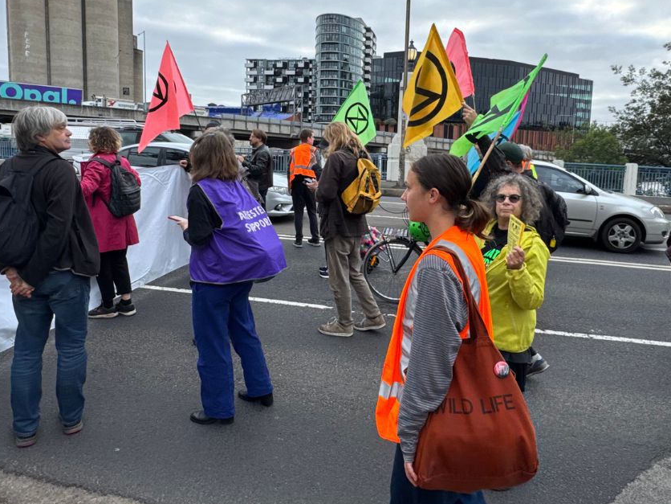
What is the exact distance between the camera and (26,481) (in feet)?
10.0

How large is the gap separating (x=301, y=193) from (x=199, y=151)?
6397 millimetres

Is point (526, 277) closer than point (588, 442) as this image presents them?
Yes

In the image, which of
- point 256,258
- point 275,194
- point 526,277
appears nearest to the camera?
point 526,277

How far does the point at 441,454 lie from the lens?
1.85 m

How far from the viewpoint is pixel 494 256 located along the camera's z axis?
11.3 ft

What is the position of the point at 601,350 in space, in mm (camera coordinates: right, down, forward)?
(2292, 849, 5615)

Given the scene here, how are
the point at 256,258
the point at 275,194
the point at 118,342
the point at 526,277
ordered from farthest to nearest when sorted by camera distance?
1. the point at 275,194
2. the point at 118,342
3. the point at 256,258
4. the point at 526,277

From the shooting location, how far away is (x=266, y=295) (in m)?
6.97

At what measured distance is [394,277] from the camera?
24.3ft

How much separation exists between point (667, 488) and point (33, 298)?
352 centimetres

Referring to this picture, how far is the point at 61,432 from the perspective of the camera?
357cm

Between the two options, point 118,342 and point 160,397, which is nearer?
point 160,397

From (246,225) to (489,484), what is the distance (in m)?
2.22

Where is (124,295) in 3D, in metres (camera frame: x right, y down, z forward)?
(-2.09, 0.43, 6.00)

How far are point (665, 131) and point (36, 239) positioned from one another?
96.5 ft

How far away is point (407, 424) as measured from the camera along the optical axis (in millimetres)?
1912

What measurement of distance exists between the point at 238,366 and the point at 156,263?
3097 mm

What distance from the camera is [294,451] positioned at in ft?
11.5

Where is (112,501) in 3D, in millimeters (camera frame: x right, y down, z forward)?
(-1081, 1212, 2932)

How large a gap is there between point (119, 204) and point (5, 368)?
181 centimetres

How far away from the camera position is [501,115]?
5.24 metres
